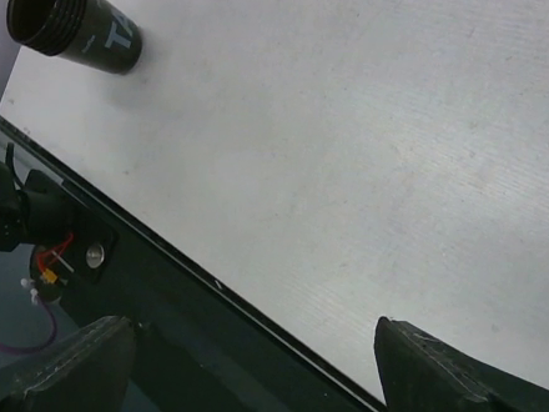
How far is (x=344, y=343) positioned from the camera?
1.299ft

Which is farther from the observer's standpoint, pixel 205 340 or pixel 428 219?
pixel 205 340

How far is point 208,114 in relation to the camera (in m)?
0.51

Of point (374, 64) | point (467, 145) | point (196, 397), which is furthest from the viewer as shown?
point (196, 397)

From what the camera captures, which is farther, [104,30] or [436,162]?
[104,30]

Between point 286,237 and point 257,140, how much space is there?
0.10 meters

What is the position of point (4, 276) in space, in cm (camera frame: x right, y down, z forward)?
(-37.9, 9.9, 66.7)

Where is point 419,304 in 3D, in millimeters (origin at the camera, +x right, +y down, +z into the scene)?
(110, 74, 371)

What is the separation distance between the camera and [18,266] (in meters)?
0.65

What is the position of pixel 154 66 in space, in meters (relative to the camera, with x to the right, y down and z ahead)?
(-0.137, -0.158, 0.566)

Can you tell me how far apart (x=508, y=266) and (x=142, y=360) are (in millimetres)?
364

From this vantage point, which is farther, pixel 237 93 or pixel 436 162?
pixel 237 93

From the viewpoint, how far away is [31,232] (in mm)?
537

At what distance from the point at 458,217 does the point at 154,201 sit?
31.5cm

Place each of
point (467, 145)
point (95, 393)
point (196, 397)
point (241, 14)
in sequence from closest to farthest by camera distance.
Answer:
point (95, 393)
point (467, 145)
point (196, 397)
point (241, 14)

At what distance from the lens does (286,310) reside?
1.405 ft

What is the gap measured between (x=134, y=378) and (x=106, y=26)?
1.234ft

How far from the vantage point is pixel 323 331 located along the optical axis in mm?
408

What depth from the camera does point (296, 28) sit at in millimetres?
470

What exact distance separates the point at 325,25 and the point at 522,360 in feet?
1.04

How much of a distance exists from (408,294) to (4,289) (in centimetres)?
56.1

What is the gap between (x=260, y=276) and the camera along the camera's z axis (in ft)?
1.47

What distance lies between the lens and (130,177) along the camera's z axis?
0.56 m
